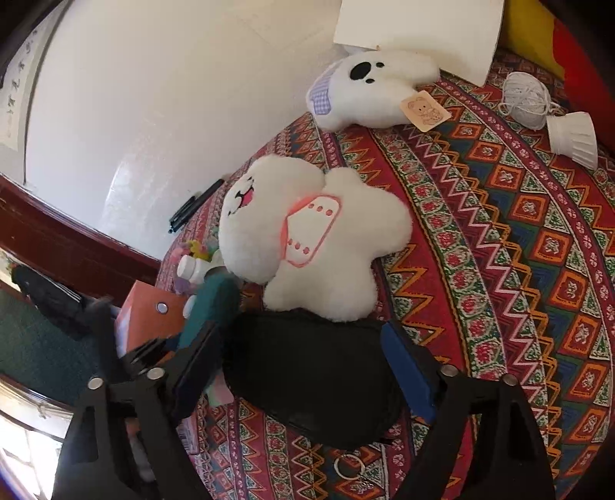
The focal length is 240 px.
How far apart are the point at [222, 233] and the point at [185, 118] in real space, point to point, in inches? The vector from the point at [222, 233] to the point at [185, 118] has a length of 17.9 in.
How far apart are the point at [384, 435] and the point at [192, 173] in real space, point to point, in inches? The vector from the point at [384, 435] to the point at [192, 173] has a length of 29.3 in.
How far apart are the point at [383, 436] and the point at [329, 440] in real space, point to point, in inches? The vector from the point at [383, 436] to the point at [329, 440] has a length of 1.7 in.
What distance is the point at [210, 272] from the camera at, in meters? From the lens, the point at [210, 272] is about 0.317 m away.
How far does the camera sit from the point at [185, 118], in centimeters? The camera sees the point at [185, 118] at a depth of 47.2 cm.
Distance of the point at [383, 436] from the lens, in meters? Looking through the camera, the point at [383, 436] is about 0.142 m away.
